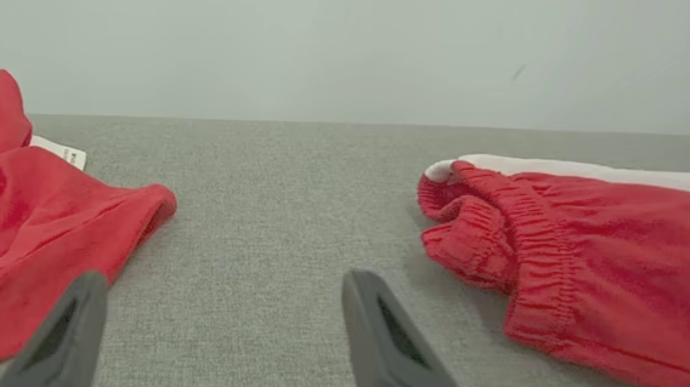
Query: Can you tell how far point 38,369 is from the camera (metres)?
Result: Approximately 0.075 m.
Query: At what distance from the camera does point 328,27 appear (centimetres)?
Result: 55.9 cm from the camera.
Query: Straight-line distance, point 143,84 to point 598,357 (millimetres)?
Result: Close to 454 mm.
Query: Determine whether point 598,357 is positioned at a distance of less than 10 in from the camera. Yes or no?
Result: Yes.
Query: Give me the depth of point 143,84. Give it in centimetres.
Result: About 54.4 cm.
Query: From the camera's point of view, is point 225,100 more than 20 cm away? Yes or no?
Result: Yes.
